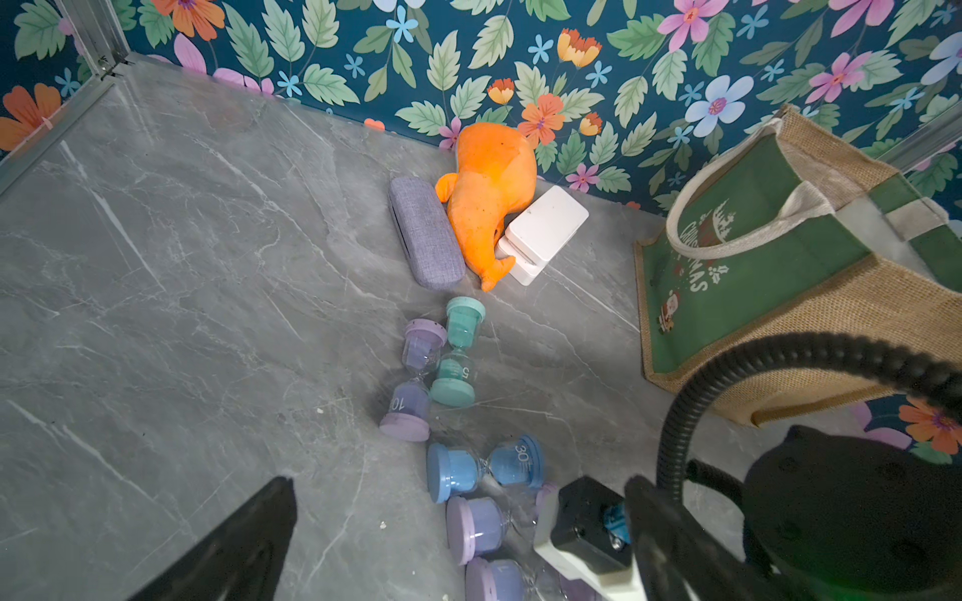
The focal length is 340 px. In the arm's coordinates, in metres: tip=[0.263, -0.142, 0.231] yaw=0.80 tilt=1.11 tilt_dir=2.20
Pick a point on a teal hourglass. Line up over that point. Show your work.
Teal hourglass: at (457, 358)
Where the gripper would land: (373, 532)
Offset right in the image: about 0.064 m
Offset up in the image: about 0.144 m
Image right, in the arm's axes = (cos(yaw), sin(yaw)) = (cos(0.80), sin(0.80)) = (0.697, 0.717)
Image up, in the arm's axes = (-sin(yaw), cos(yaw)) = (-0.717, 0.697)
Move = offset right * image right + offset up * image up = 0.064 * (0.697, 0.717) + 0.144 * (-0.717, 0.697) = (-0.059, 0.146) m
Target = tip + move = (0.263, -0.142) + (-0.059, 0.146) = (0.204, 0.004) m
Distance to move = sqrt((-0.059)^2 + 0.146^2) = 0.157 m
Lined up before the move (within 0.02 m)? 0.157 >= 0.02, so no
